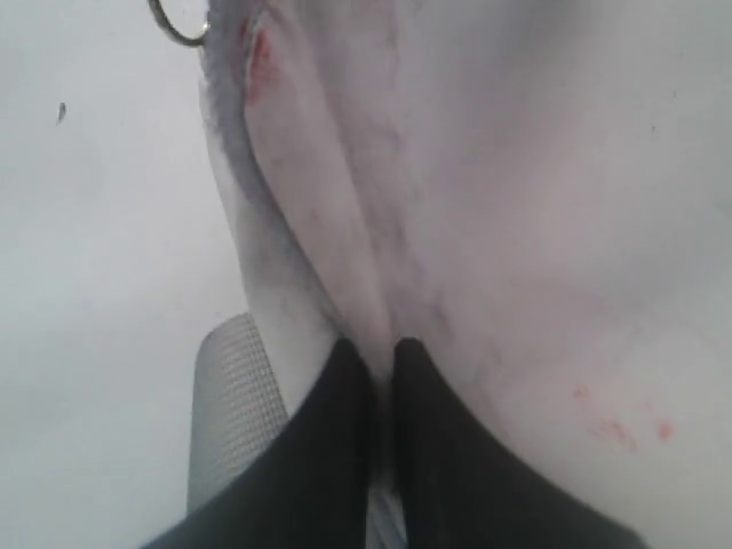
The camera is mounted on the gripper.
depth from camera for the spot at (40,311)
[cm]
28 cm
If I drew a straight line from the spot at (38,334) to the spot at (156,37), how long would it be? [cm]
16 cm
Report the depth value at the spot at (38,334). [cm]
27 cm
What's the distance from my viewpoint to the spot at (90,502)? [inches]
10 in
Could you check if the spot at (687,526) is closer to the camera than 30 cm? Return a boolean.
True
